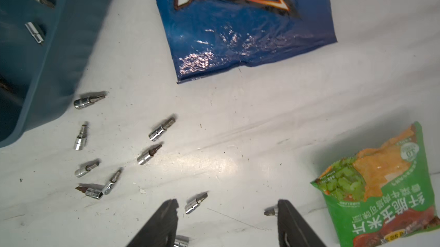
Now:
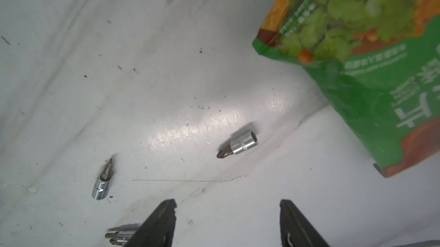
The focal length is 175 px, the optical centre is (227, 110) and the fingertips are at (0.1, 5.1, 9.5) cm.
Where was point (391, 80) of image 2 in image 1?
[353, 213]
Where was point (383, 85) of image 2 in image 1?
[350, 213]
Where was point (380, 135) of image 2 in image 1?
[344, 232]
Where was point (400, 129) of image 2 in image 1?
[353, 233]
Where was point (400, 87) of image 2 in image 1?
[356, 216]
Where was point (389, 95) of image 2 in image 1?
[351, 217]
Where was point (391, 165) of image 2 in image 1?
out of view
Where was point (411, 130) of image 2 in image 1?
[357, 235]
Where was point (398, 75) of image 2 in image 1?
[355, 212]
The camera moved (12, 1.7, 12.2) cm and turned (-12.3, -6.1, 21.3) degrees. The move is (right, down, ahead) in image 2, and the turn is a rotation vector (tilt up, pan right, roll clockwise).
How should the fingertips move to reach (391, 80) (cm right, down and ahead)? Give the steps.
Same point in image 1: (353, 213)
Lens distortion: small, but non-square pixels can throw off triangulation
Depth ~ 7.7 cm
Right of the camera = (x - centre x) * depth / focal length = (391 - 227) * 7.7 / 175 = 7.2 cm
Down from the camera = (y - centre y) * depth / focal length = (80 - 110) * 7.7 / 175 = -1.3 cm
Offset = (right, down, depth) - fingertips = (7.2, -1.3, 7.7) - (0.1, 5.1, 9.5) = (7.1, -6.4, -1.8) cm
Is that point where the fingertips would close? no
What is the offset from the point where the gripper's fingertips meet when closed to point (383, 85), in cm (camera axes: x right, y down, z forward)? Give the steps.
Same point in image 1: (350, 213)
Lens distortion: small, but non-square pixels can throw off triangulation
Depth ~ 7.8 cm
Right of the camera = (x - centre x) * depth / focal length = (383 - 227) * 7.8 / 175 = 7.0 cm
Down from the camera = (y - centre y) * depth / focal length = (85 - 110) * 7.8 / 175 = -1.1 cm
Offset = (right, down, depth) - fingertips = (7.0, -1.1, 7.8) - (0.1, 5.1, 9.5) = (6.9, -6.2, -1.7) cm
Is that point where the fingertips would close? no
